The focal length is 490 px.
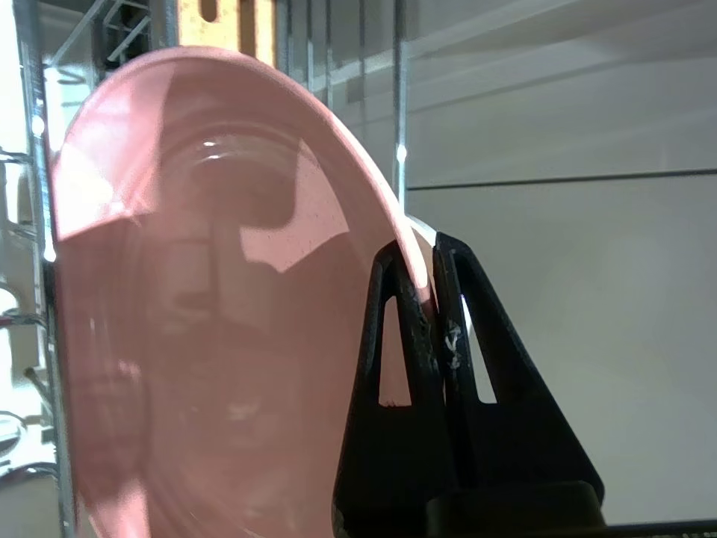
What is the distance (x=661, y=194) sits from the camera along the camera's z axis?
0.839ft

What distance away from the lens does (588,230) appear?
0.291 m

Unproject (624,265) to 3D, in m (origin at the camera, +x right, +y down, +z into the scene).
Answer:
(0.157, -0.002, 0.276)

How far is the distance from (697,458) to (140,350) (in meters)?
0.288

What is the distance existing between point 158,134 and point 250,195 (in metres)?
0.040

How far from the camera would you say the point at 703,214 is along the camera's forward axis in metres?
0.239

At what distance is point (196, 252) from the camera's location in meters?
0.191

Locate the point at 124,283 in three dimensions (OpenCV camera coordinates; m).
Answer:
(-0.093, 0.006, 0.202)

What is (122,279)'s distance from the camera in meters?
0.201

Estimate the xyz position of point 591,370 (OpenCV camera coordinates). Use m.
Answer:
(0.148, 0.065, 0.299)

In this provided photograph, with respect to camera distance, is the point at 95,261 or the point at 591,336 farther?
the point at 591,336

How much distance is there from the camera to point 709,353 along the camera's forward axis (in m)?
0.244

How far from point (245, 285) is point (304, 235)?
0.034 meters

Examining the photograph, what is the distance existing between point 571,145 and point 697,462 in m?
0.196

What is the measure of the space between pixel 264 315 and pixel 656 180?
0.727ft

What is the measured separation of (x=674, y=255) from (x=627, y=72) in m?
0.105

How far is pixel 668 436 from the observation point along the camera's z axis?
26.5cm

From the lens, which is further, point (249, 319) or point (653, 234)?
point (653, 234)

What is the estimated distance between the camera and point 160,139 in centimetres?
18.0

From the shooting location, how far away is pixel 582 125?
0.286m

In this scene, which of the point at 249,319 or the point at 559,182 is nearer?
the point at 249,319
